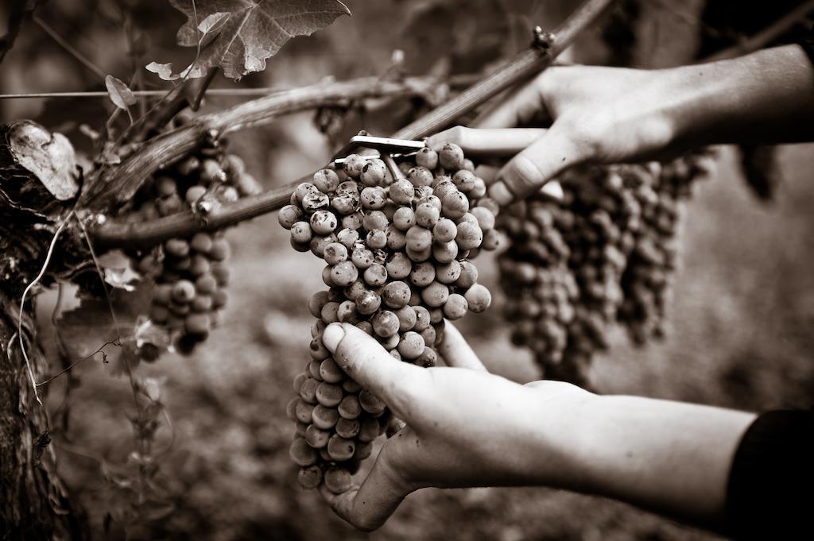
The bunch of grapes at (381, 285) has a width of 11.9 centimetres.
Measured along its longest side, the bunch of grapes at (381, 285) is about 19.5 centimetres.
